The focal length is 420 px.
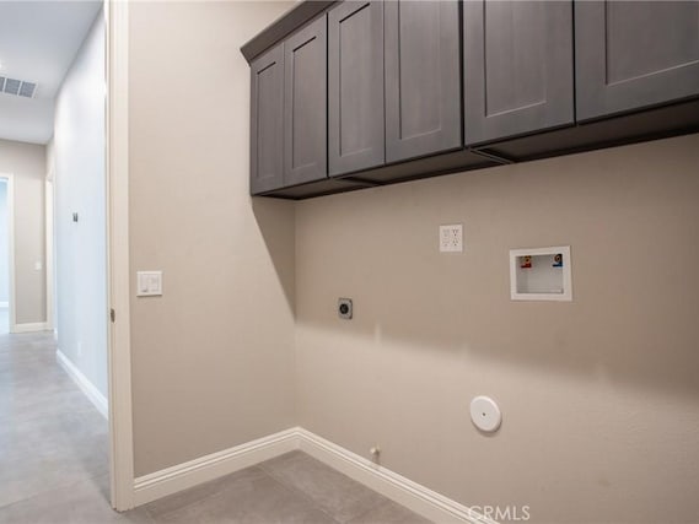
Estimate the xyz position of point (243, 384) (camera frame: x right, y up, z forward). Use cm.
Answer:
(-58, -68, 234)

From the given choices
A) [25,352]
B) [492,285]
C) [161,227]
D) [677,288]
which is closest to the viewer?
[677,288]

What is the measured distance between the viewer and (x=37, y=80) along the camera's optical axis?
14.1ft

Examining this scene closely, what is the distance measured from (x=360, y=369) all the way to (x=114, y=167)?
4.96 feet

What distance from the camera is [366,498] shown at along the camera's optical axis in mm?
1987

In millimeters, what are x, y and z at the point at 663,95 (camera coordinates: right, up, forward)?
(749, 398, 1003)

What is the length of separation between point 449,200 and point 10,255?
7011mm

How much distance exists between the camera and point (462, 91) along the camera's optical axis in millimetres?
1374

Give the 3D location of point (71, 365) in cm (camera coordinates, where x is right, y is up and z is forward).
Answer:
(-272, -101, 417)

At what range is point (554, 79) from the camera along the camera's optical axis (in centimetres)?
117

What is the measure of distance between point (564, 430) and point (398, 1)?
1640 mm

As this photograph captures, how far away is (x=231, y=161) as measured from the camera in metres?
2.29

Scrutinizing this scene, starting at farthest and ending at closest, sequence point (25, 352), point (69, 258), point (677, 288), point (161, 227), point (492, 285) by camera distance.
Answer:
1. point (25, 352)
2. point (69, 258)
3. point (161, 227)
4. point (492, 285)
5. point (677, 288)

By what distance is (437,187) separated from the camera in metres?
1.83

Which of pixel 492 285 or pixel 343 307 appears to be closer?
pixel 492 285

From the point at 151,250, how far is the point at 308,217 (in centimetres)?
86

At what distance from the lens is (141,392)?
1.99 meters

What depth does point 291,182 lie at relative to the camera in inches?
80.6

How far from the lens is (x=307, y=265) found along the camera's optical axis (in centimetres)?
249

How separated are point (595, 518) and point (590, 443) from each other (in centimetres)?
24

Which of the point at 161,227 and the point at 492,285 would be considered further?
the point at 161,227

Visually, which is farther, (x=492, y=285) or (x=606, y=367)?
(x=492, y=285)

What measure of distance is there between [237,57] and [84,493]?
7.74 feet
